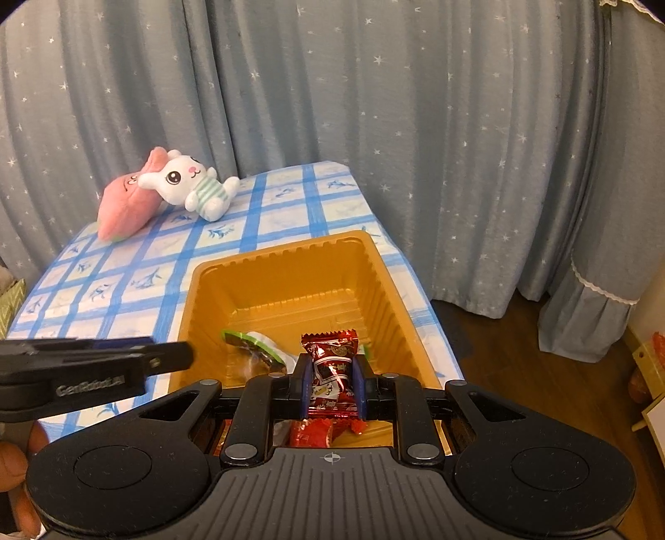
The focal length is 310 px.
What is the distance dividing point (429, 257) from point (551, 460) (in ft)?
3.806

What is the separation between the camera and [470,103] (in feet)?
2.480

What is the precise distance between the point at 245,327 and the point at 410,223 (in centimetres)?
73.1

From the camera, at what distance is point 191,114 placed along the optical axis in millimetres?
619

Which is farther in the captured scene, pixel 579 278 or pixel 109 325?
pixel 579 278

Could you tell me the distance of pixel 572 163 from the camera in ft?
2.617

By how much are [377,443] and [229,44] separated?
84.0cm

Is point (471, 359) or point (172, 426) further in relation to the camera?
point (471, 359)

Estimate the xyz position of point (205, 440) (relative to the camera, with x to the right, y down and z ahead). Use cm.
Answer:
(-3.3, 3.9, 7.0)

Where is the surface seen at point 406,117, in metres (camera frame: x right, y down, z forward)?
(0.199, -0.453, 0.723)

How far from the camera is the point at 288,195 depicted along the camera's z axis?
2.040 ft

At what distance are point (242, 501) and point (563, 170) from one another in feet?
4.142

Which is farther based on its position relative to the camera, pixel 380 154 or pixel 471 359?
pixel 471 359

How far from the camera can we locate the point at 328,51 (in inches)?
24.19

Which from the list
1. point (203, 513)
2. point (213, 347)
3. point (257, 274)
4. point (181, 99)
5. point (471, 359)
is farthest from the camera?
point (471, 359)

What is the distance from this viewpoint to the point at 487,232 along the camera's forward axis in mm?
1024

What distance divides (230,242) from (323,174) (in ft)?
0.977

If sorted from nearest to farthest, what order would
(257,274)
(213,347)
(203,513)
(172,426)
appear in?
(203,513) → (172,426) → (213,347) → (257,274)

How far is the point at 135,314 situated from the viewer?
1.322ft

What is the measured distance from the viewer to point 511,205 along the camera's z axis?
0.913 m

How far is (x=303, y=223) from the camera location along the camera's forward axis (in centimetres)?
52.4

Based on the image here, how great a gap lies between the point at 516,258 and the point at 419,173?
1.701ft

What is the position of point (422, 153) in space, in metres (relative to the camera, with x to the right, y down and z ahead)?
(0.262, -0.389, 0.815)
